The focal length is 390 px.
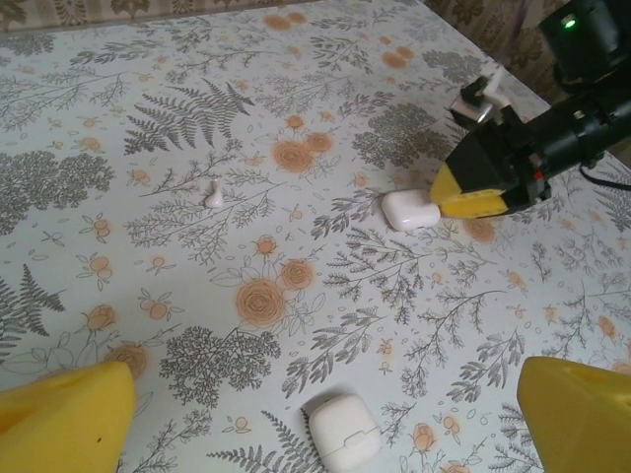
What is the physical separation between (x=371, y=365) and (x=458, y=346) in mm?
87

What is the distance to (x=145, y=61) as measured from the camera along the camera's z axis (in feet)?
1.443

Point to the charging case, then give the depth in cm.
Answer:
(409,209), 38.7 cm

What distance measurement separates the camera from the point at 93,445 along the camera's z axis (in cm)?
7.8

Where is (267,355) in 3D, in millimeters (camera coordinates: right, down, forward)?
(-39, 90, 293)

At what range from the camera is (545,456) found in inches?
3.17

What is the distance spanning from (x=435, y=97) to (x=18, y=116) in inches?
19.70

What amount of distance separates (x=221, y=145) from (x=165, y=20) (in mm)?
231

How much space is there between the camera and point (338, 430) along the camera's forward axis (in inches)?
10.08

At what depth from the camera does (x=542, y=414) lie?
0.267 feet

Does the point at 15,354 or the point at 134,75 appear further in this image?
the point at 134,75

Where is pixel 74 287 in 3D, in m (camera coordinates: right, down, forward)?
(-0.182, 0.037, 0.283)

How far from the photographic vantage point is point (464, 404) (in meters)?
0.311

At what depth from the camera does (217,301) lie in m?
0.306

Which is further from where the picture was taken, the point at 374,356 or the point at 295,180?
the point at 295,180

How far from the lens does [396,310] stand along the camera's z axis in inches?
13.49

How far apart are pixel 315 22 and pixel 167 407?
564 millimetres

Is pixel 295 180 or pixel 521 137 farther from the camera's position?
pixel 295 180
